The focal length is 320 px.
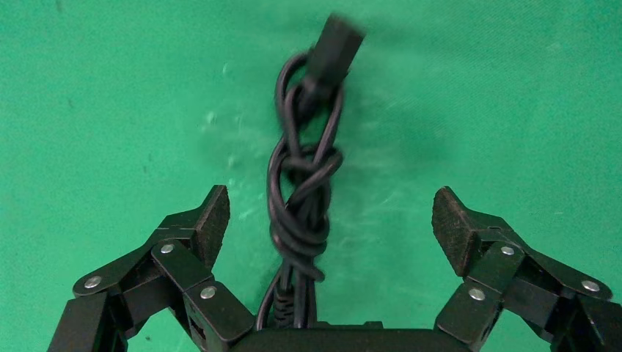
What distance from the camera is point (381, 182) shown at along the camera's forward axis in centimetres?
18.9

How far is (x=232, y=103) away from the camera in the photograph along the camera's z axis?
0.591ft

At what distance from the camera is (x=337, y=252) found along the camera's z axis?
0.651 ft

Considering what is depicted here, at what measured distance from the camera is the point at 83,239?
0.200m

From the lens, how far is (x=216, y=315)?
7.9 centimetres

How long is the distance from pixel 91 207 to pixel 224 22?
138 millimetres

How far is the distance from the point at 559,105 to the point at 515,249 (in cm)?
12.3

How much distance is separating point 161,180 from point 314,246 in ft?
0.331

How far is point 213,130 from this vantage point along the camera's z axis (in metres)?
0.184

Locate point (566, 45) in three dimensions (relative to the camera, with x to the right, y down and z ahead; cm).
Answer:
(13.9, -7.4, 17.3)

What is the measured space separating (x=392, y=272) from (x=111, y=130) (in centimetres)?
18.9

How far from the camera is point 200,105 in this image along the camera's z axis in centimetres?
18.1

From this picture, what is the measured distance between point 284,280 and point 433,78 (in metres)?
0.139

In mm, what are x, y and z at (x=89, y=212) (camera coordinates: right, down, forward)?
(-138, 20, 196)

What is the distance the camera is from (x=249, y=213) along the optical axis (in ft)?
0.637

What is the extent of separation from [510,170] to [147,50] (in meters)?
0.217

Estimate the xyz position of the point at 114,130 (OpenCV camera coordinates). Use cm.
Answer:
(-11.5, -2.9, 18.4)

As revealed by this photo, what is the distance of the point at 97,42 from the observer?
0.572ft
